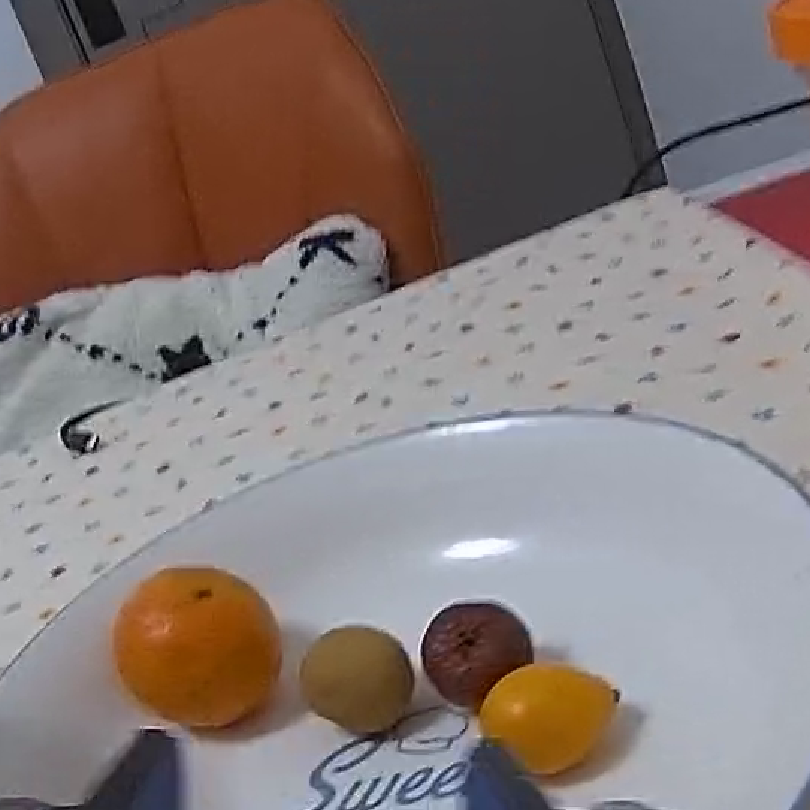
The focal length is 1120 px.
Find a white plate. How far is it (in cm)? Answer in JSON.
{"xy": [655, 552], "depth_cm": 25.8}
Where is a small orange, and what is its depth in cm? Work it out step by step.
Location: (198, 647)
Endpoints: (112, 647), (281, 647)
Apparent size = 281 - 112 = 169 px
Physical size: about 4.3 cm
Distance from the camera = focal length * physical size / apparent size = 1120 * 4.3 / 169 = 28.5 cm
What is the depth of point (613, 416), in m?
0.280
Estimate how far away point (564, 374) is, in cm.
40.8
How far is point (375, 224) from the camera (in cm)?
84.6
